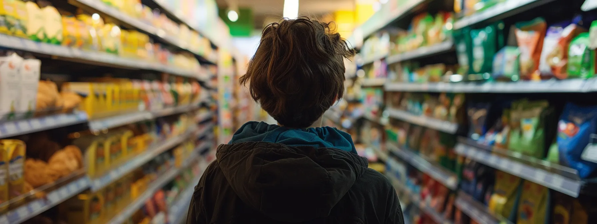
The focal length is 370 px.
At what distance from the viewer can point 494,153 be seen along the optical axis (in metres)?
2.04

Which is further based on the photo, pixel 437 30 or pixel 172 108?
pixel 172 108

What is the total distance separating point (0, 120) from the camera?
4.61 feet

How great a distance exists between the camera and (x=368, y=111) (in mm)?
5008

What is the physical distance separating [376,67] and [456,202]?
2.57 metres

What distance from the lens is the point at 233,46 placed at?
813cm

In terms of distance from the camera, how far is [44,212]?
201cm

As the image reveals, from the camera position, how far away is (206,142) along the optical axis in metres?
5.71

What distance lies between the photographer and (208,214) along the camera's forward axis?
1068 millimetres

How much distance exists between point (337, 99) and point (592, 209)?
1.24 meters

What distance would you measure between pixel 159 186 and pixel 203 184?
97.6 inches

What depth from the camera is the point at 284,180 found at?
2.91 feet

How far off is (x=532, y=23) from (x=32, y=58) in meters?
2.54

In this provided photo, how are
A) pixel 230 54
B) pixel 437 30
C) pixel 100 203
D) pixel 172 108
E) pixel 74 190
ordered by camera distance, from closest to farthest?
pixel 74 190 < pixel 100 203 < pixel 437 30 < pixel 172 108 < pixel 230 54

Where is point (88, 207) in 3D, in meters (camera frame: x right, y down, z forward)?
(-1.14, 0.52, 2.02)

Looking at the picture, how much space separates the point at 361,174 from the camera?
99 centimetres

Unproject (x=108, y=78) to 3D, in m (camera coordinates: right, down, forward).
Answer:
(-1.31, -0.23, 2.56)

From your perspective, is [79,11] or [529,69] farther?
[79,11]

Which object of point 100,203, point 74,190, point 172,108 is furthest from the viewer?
point 172,108

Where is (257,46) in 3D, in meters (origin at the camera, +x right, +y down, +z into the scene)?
(-0.12, -0.20, 1.12)

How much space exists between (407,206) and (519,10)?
2554mm

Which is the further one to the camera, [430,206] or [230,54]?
[230,54]

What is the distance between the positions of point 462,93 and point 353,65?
148 inches
